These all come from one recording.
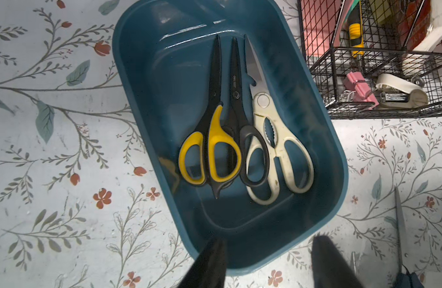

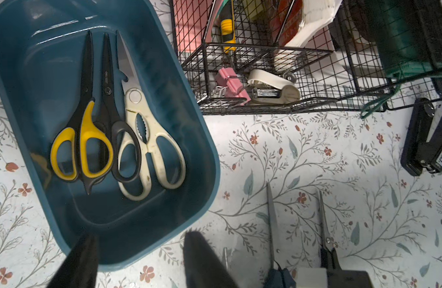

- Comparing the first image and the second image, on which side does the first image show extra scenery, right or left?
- left
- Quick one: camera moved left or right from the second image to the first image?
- left
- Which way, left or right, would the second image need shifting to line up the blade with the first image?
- right
